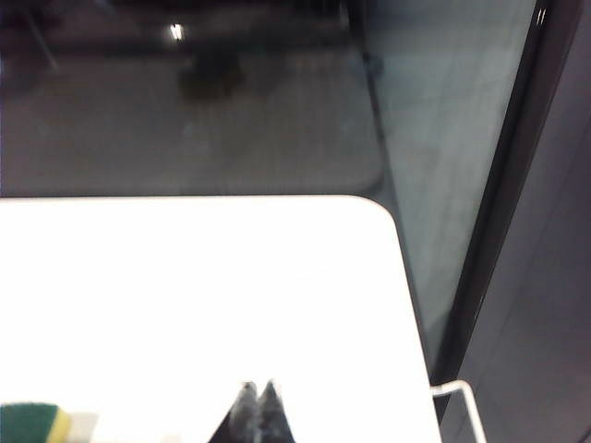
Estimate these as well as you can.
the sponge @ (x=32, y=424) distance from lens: 23.7 cm
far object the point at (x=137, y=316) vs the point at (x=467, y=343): the point at (x=467, y=343)
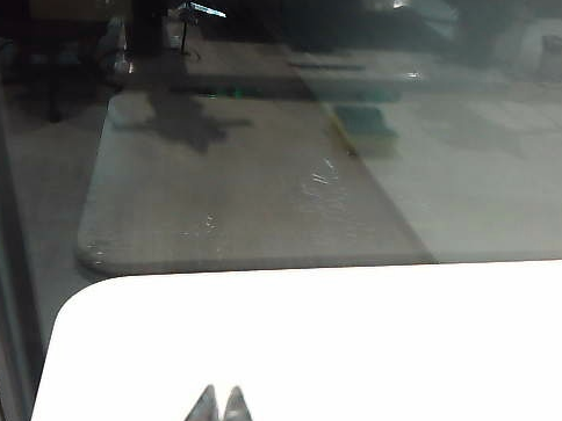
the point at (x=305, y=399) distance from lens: 34.5 cm
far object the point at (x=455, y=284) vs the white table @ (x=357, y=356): the point at (x=455, y=284)
